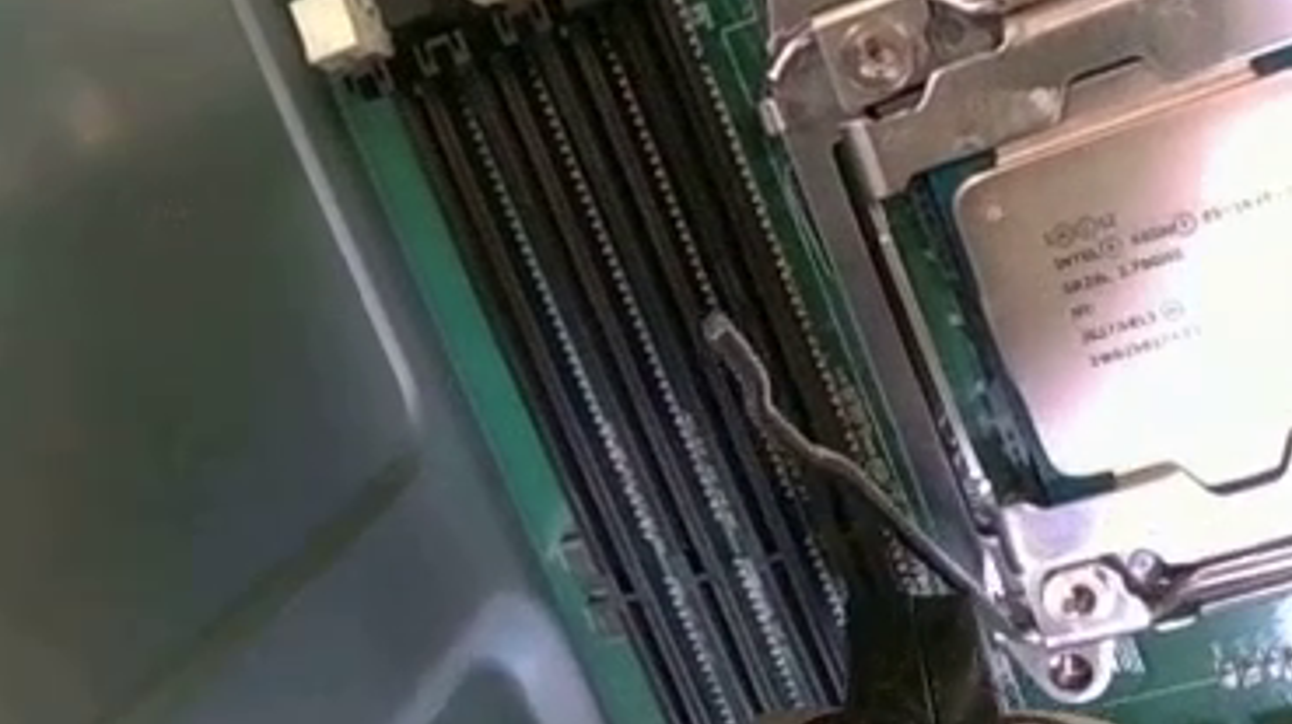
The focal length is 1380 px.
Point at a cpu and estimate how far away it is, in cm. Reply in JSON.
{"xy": [1195, 278], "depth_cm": 15.3}
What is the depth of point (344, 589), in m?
0.151
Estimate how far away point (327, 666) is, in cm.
14.4
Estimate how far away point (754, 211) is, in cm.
16.6
